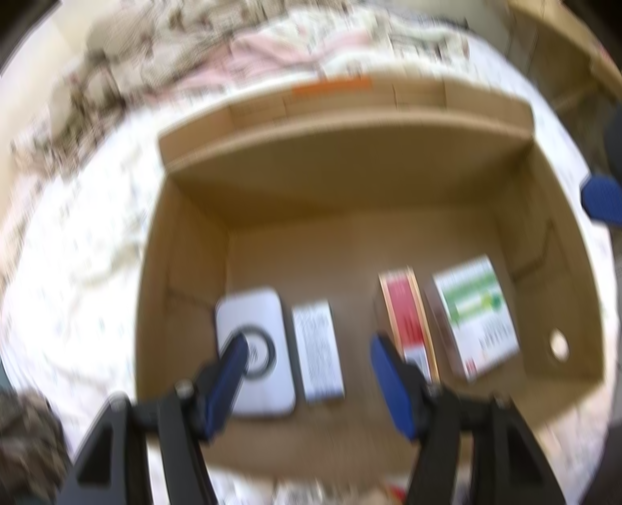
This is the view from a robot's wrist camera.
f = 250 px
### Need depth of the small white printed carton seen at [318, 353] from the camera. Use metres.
0.167

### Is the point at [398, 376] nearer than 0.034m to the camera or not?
No

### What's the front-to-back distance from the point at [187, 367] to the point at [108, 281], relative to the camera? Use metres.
0.097

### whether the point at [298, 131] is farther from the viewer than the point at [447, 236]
No

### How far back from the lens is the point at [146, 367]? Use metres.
0.119

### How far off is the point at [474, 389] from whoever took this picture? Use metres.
0.149

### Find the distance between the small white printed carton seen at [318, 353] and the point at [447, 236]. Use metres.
0.152

